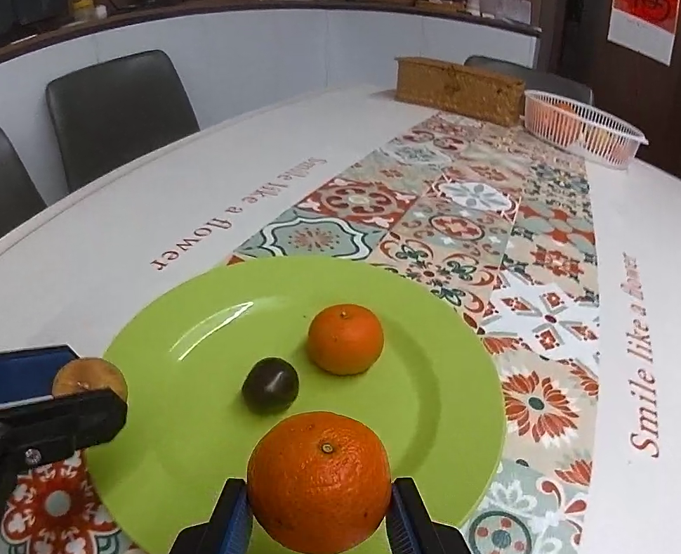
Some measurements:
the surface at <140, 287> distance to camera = 310 mm.
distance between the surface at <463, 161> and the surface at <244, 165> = 287 mm.
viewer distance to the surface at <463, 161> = 569 mm.
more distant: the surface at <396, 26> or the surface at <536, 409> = The surface at <396, 26>.
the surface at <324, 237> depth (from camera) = 372 mm.
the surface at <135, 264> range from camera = 337 mm.
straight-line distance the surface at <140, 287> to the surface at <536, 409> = 291 mm.
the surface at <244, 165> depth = 521 mm.
